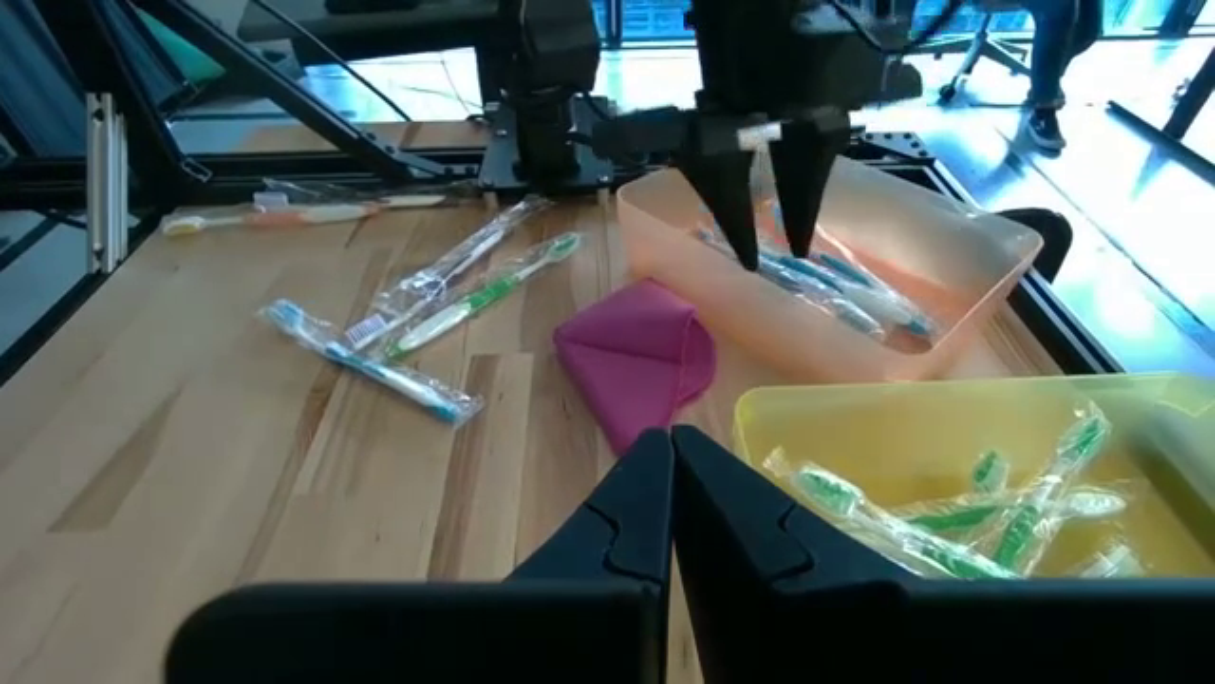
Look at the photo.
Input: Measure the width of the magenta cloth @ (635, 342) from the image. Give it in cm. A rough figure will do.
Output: 9
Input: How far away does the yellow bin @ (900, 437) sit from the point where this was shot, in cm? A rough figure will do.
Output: 33
